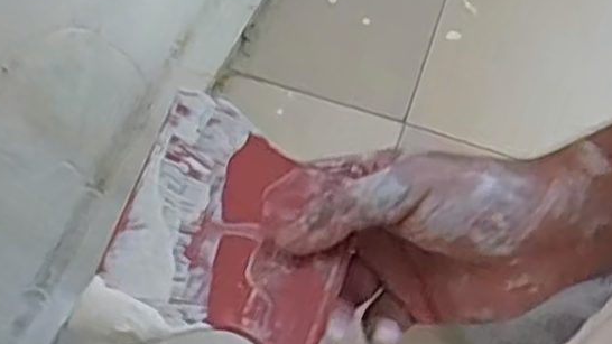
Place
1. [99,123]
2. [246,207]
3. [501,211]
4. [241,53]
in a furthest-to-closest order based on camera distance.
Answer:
[241,53], [99,123], [246,207], [501,211]

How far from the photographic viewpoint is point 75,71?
1042 mm

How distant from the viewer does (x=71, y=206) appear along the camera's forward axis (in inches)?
48.25

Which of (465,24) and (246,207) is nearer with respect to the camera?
(246,207)

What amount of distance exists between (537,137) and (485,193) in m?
1.359

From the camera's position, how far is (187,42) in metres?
1.299

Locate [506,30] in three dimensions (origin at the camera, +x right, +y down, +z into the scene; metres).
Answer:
(0.387, -0.273, 1.644)

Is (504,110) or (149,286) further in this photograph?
(504,110)

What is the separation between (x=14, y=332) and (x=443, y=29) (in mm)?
935

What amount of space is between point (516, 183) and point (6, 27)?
0.632m

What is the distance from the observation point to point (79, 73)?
1055mm

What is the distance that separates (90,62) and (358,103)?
0.629 m

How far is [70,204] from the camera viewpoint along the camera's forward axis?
1.219 m

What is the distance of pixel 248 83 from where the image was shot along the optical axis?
1560 millimetres

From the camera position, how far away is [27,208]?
1.077 m

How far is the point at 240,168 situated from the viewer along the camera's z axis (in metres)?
0.397

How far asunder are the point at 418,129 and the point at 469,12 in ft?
0.856

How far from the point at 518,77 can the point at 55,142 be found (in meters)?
0.927

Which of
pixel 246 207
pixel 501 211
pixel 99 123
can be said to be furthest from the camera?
pixel 99 123

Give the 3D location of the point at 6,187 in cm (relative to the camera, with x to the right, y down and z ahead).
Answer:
(-35.2, 1.8, 99.7)

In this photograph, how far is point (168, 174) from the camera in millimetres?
399

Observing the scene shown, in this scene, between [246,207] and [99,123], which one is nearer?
[246,207]

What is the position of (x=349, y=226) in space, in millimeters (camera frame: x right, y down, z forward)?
(18, 23, 358)
